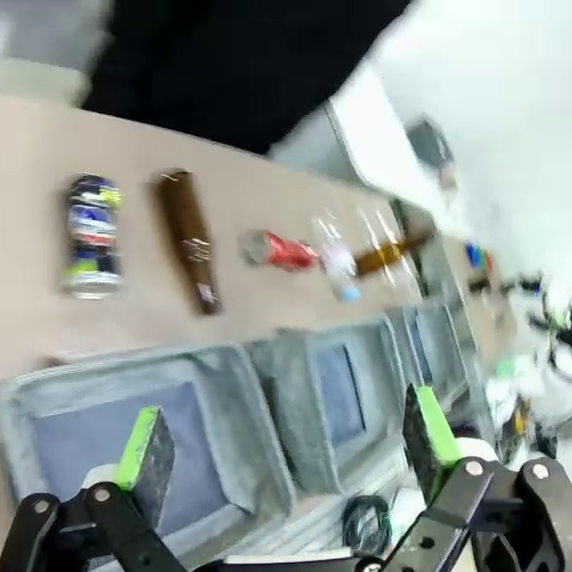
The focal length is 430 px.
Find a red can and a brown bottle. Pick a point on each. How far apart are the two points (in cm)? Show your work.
Red can: at (265, 248), depth ≈ 64.9 cm
Brown bottle: at (177, 198), depth ≈ 54.3 cm
Gap across the image ≈ 12.5 cm
Depth gap = 64.9 - 54.3 = 10.6 cm
Distance = sqrt(gap across the image^2 + depth gap^2) = sqrt(12.5^2 + 10.6^2) = 16.4 cm
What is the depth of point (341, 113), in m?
1.225
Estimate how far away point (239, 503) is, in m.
0.474
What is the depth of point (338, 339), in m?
0.732
